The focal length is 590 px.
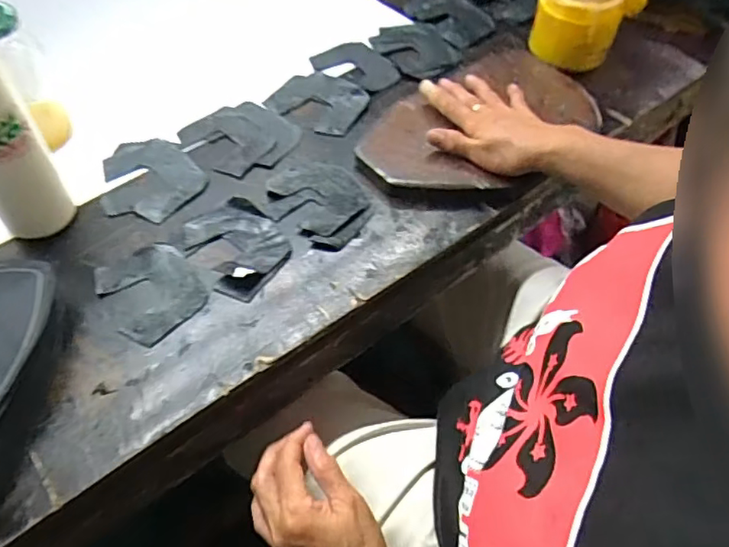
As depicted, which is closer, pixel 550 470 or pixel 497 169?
pixel 550 470

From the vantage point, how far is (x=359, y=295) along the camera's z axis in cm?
51.9

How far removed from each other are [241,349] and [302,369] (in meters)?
0.061

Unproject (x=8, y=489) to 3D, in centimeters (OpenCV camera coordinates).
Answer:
(-25.2, 15.2, 41.7)

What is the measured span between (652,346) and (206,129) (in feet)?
1.716

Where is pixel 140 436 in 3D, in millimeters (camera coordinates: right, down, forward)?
(-167, 122, 442)

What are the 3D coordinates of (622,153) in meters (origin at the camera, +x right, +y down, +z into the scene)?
(0.223, -0.103, 0.512)

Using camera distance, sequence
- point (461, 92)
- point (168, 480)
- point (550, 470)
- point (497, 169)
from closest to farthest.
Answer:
point (550, 470), point (168, 480), point (497, 169), point (461, 92)

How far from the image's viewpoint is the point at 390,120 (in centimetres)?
63.2

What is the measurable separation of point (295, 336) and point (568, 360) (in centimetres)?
25.3

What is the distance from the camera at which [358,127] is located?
2.127 ft

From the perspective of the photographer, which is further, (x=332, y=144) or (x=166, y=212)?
(x=332, y=144)

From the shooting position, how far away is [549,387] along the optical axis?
301mm

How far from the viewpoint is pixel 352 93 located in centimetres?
66.4

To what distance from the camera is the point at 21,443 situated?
1.433ft

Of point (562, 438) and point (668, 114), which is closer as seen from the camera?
point (562, 438)

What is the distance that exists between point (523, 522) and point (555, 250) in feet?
2.821

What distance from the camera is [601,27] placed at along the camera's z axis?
0.661 metres

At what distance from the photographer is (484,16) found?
2.497ft

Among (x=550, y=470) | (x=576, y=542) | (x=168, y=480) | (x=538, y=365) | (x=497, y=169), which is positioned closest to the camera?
(x=576, y=542)

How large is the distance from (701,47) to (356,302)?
0.590 meters

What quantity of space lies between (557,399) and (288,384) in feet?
0.912

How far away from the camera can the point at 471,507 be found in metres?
0.308
